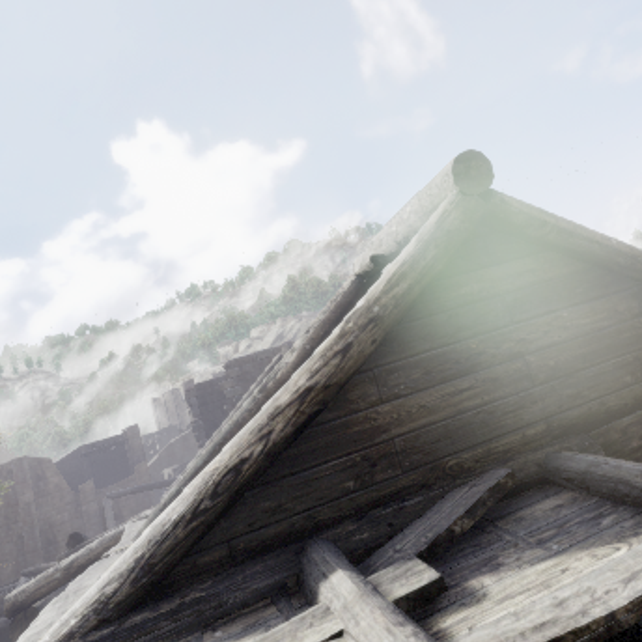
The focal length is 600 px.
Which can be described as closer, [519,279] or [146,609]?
[146,609]

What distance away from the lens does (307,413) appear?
5.12 m

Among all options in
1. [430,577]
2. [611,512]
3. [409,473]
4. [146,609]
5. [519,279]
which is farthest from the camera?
[519,279]

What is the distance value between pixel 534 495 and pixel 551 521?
0.61m

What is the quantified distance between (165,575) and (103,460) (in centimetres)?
7157

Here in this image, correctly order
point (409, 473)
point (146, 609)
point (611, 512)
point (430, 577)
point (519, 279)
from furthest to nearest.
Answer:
point (519, 279)
point (409, 473)
point (146, 609)
point (611, 512)
point (430, 577)

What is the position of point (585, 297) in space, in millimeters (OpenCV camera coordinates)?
(2710, -252, 5968)

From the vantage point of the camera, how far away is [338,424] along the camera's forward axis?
5283 millimetres

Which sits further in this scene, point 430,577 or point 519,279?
point 519,279

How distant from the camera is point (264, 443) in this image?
5009mm

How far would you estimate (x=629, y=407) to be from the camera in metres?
5.92

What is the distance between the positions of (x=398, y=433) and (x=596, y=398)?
2.07 metres

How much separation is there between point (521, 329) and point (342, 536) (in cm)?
248

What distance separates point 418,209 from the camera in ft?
21.6

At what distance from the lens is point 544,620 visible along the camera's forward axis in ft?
11.0

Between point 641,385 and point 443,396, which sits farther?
point 641,385

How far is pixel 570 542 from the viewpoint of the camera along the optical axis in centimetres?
418

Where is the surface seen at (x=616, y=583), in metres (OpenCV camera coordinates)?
(1.64, 1.41, 3.47)

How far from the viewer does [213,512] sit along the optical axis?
4.90 meters

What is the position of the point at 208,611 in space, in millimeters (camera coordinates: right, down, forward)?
(-775, 2014, 4729)

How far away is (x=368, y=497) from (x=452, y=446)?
2.84 ft

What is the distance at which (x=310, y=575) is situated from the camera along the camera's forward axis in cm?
457

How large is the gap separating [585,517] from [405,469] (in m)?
1.48
